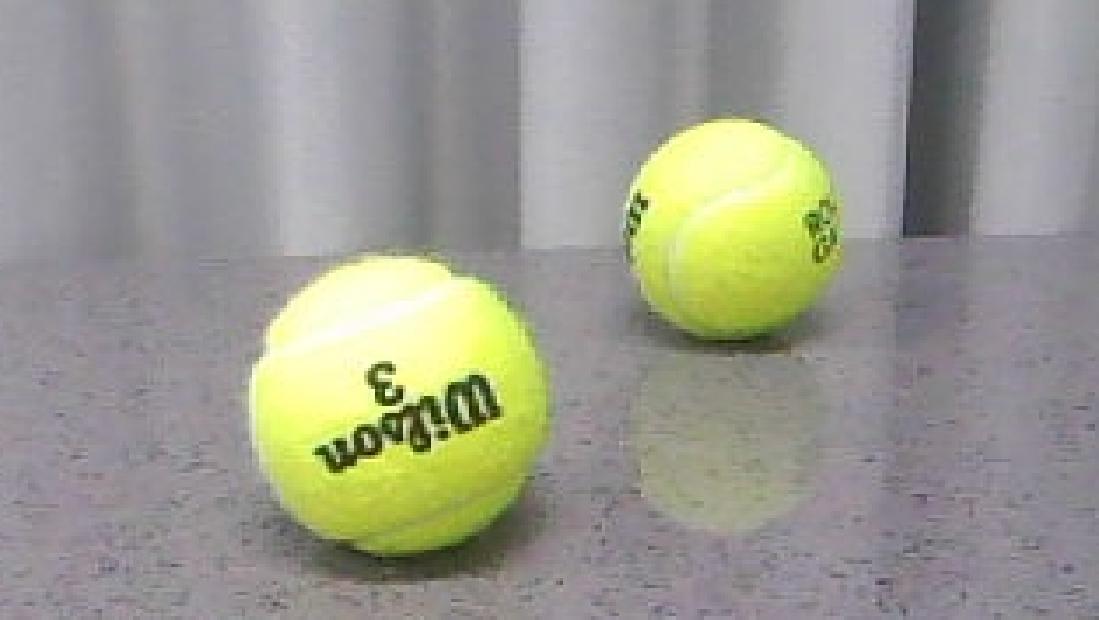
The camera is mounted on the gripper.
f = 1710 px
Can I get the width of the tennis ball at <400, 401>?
Something like 2.6 inches.
